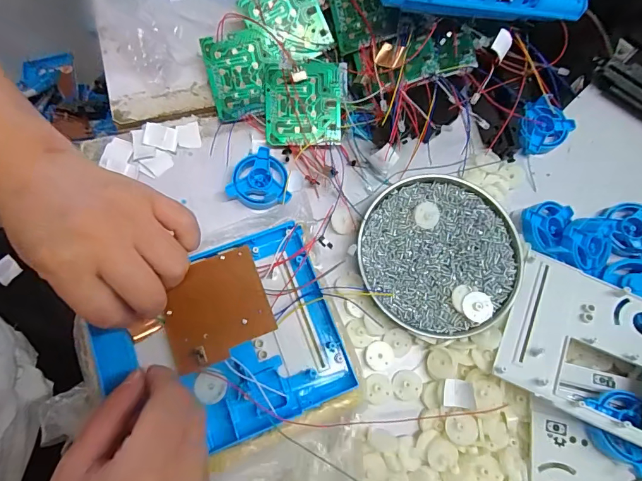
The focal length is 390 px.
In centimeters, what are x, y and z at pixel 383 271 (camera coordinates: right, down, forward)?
(5.3, 2.6, 33.1)

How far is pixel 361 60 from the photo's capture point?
35.6cm

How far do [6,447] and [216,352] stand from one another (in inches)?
6.79

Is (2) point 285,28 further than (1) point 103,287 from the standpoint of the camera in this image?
Yes

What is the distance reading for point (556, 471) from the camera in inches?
11.27

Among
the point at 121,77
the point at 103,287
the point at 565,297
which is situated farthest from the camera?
the point at 121,77

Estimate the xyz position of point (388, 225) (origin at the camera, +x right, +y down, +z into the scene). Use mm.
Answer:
(59, -13, 339)

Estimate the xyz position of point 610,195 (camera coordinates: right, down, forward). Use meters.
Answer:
(0.284, -0.044, 0.382)

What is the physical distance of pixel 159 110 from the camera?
13.92 inches

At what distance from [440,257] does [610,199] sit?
192 millimetres

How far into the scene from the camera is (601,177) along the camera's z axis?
1.268ft

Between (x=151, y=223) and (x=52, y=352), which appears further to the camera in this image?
(x=52, y=352)

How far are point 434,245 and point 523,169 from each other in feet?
0.399

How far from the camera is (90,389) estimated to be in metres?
0.270

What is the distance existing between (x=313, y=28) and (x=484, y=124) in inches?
7.15

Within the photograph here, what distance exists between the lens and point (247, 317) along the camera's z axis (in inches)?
11.25

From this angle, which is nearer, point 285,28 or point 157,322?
point 157,322

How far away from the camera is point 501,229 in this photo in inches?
13.20

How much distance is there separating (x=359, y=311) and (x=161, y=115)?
9.79 inches

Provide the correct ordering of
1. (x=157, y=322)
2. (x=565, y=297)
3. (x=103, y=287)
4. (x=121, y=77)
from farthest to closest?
(x=121, y=77) → (x=565, y=297) → (x=157, y=322) → (x=103, y=287)

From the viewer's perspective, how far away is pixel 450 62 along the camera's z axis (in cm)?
34.0

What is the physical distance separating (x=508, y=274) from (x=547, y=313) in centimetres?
4.3

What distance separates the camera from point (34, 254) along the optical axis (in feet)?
0.673
